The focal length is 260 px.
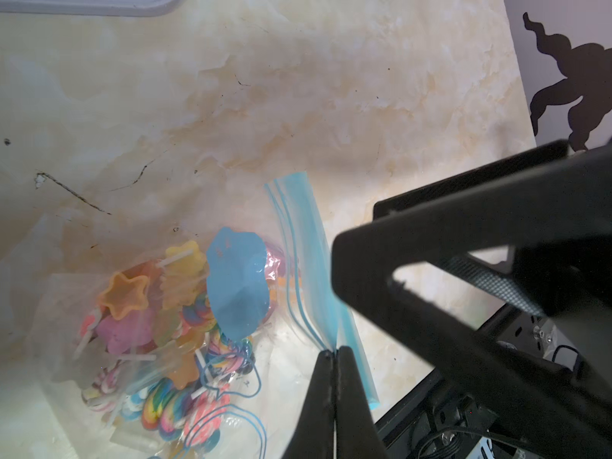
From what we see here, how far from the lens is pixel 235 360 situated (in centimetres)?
17.2

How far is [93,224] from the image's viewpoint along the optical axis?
154 millimetres

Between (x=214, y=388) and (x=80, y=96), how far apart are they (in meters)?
0.176

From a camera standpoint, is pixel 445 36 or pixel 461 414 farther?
pixel 445 36

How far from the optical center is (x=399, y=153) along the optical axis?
24.3 centimetres

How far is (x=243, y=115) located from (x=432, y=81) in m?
0.215

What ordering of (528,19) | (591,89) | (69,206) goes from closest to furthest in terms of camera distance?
1. (69,206)
2. (591,89)
3. (528,19)

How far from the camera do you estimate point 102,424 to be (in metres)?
0.151

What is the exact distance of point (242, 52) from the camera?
0.189m

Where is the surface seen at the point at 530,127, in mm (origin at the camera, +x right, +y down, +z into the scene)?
(334, -142, 347)

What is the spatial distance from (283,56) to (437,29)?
0.204 meters

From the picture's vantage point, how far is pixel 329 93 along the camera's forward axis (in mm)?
216

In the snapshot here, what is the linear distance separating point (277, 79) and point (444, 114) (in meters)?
0.192

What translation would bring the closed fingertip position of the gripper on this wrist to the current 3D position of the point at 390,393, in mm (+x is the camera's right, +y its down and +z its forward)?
(66, 87, 128)

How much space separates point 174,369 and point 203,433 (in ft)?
0.142

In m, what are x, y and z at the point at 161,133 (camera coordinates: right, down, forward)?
(-0.089, -0.056, 0.168)

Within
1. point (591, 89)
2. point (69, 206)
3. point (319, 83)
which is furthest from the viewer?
point (591, 89)

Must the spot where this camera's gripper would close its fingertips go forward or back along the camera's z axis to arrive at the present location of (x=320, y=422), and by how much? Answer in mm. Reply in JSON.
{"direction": "back", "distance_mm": 32}

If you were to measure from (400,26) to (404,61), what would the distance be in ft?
0.115

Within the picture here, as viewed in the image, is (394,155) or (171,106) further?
(394,155)

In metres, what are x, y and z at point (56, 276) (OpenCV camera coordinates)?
(-0.129, 0.023, 0.147)

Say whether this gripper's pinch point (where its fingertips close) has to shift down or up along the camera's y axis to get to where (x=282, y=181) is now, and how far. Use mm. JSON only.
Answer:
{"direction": "up", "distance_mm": 82}

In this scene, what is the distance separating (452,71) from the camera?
0.923 ft

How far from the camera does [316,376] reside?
0.080 metres

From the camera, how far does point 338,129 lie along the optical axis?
0.218 metres

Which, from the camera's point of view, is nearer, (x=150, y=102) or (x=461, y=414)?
(x=150, y=102)

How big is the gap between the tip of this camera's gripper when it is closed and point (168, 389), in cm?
11.3
